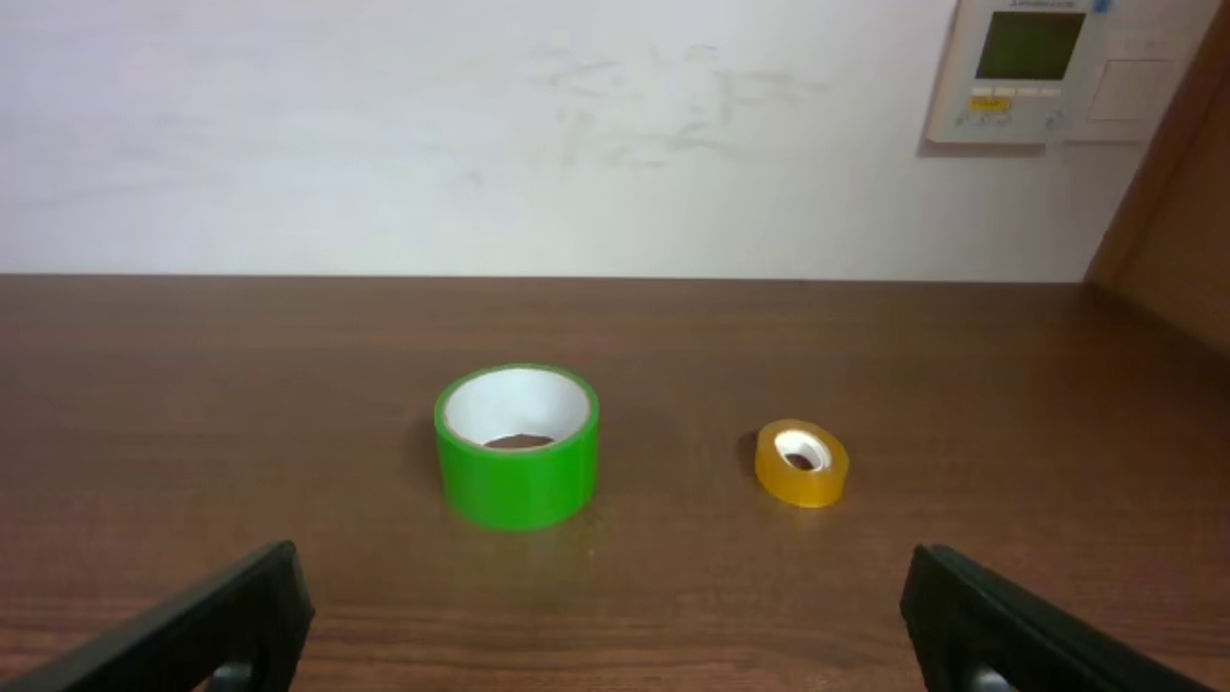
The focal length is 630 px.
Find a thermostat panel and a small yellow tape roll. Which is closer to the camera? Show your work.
Thermostat panel: pixel (1040, 70), depth ≈ 55.4 cm
Small yellow tape roll: pixel (802, 464), depth ≈ 37.9 cm
Comparison: 37.9 < 55.4
Answer: small yellow tape roll
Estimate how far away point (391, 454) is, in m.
0.385
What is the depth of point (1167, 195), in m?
0.597
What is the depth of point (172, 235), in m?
0.594
